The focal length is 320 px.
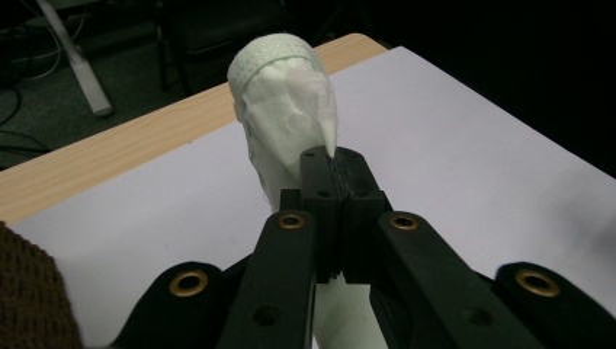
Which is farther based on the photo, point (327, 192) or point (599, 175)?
point (599, 175)

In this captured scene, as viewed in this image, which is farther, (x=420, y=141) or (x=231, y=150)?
(x=420, y=141)

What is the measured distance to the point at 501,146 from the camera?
423 mm

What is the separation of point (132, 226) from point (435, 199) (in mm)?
323

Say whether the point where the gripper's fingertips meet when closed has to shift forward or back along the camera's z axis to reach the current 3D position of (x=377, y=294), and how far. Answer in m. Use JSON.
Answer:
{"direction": "back", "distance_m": 0.029}

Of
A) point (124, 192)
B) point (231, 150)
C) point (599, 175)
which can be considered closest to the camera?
point (124, 192)

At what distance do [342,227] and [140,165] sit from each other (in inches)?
13.16

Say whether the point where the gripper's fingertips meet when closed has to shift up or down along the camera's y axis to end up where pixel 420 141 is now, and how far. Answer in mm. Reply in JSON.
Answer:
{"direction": "up", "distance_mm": 45}

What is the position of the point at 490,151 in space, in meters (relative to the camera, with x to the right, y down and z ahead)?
(0.240, -0.030, 0.414)

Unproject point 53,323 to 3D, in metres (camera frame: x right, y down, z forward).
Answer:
(-0.186, 0.109, 0.229)

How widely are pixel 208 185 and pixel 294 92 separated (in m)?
0.250

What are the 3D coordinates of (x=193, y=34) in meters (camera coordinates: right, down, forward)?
(-0.338, -0.416, 0.929)

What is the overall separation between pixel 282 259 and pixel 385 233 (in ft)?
0.084

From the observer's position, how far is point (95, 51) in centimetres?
158.2

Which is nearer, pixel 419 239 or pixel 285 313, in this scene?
pixel 285 313

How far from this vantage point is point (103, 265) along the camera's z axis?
28.5 centimetres

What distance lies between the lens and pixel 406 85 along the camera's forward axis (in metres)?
0.483

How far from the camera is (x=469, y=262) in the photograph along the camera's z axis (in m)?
0.318

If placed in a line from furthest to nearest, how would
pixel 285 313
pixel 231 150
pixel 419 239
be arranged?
1. pixel 231 150
2. pixel 419 239
3. pixel 285 313

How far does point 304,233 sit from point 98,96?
158.0 centimetres

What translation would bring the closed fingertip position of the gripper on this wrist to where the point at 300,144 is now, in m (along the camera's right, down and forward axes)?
(-0.013, -0.014, 0.016)

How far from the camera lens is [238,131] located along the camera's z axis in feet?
1.302

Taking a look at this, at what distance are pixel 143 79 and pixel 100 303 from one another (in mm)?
1469

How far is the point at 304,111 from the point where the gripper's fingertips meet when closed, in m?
0.032

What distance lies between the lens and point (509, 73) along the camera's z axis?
0.701 meters

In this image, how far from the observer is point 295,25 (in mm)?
1094

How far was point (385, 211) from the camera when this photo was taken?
0.283 ft
